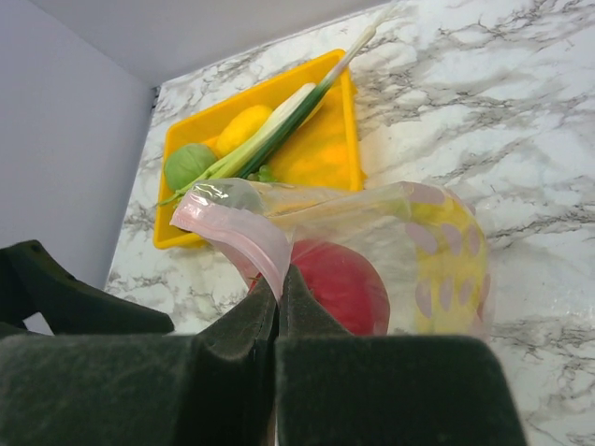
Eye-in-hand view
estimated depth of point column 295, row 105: 0.56 m
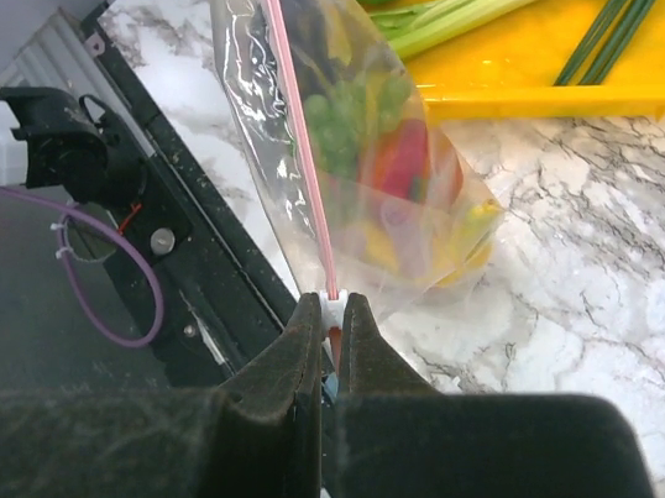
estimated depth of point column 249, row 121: 0.16 m
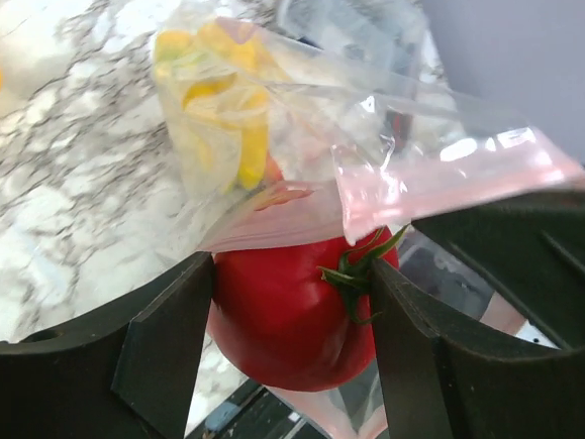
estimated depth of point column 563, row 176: 0.10 m
